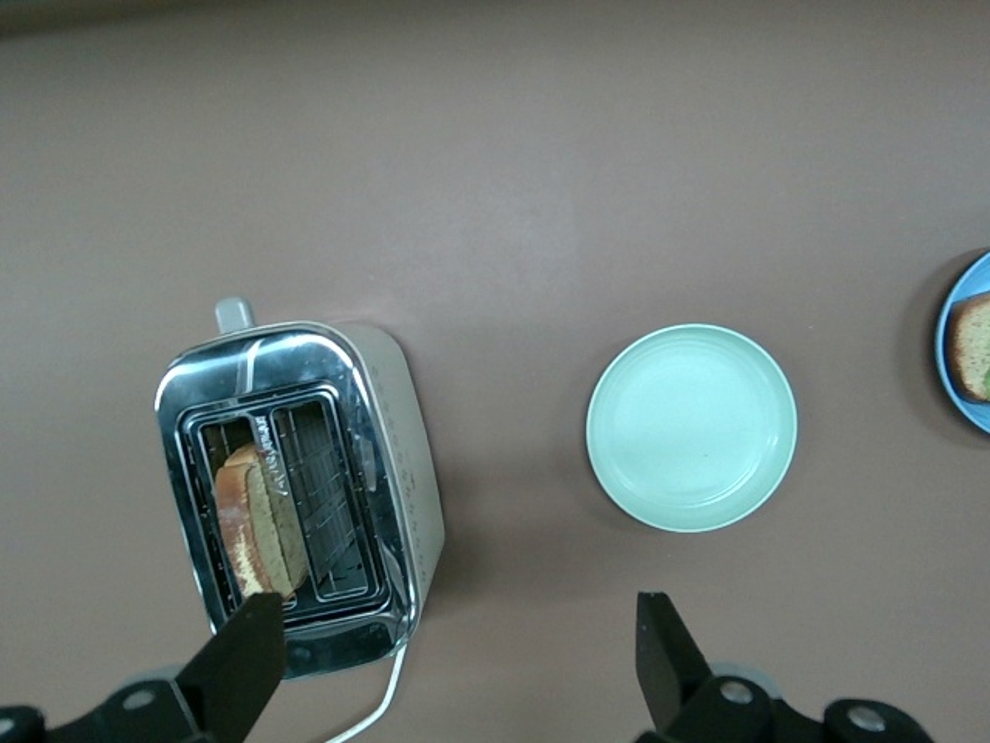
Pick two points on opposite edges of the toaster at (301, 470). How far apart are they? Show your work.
True size ≈ 24.5 cm
Opposite edges: (267, 326), (348, 666)
Apparent size = √((348 - 267)² + (666 - 326)²) = 350 px
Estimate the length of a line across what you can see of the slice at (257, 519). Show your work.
True size ≈ 9.6 cm
Opposite edges: (237, 451), (279, 592)
Apparent size = √((279 - 237)² + (592 - 451)²) = 147 px
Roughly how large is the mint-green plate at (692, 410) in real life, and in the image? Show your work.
True size ≈ 19.8 cm
Opposite edges: (587, 428), (795, 428)
Apparent size = 795 - 587 = 208 px
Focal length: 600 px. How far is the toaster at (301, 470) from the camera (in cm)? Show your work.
Depth = focal length · true size / apparent size = 600 · 24.5 / 350 = 42.0 cm
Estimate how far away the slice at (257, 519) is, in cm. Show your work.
Depth = focal length · true size / apparent size = 600 · 9.6 / 147 = 39.2 cm
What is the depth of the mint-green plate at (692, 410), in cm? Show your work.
Depth = focal length · true size / apparent size = 600 · 19.8 / 208 = 57.1 cm
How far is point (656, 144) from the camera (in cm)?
56.3
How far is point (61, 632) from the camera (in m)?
0.614
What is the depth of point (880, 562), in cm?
59.2
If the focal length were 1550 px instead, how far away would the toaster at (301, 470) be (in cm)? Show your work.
Depth = focal length · true size / apparent size = 1550 · 24.5 / 350 = 108.5 cm
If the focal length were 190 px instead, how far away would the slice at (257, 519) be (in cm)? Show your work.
Depth = focal length · true size / apparent size = 190 · 9.6 / 147 = 12.4 cm
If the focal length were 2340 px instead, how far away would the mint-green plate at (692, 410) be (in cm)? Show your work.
Depth = focal length · true size / apparent size = 2340 · 19.8 / 208 = 222.8 cm
